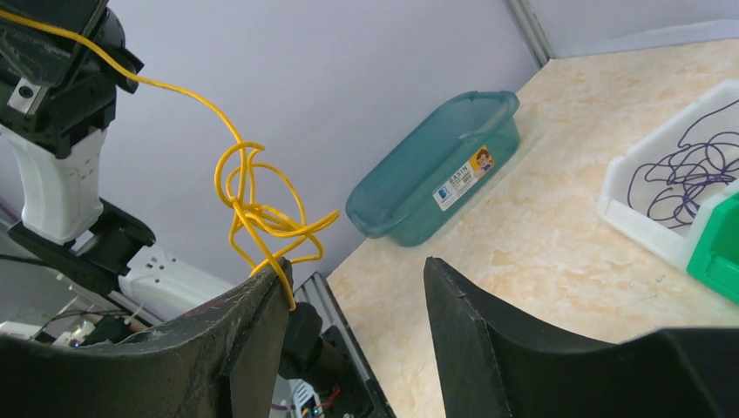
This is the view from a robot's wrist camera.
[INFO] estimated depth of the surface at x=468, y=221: 63.6 cm
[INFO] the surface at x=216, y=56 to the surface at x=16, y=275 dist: 54.9 cm
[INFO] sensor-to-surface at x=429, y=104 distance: 84.2 cm
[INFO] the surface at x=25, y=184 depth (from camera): 38.2 cm
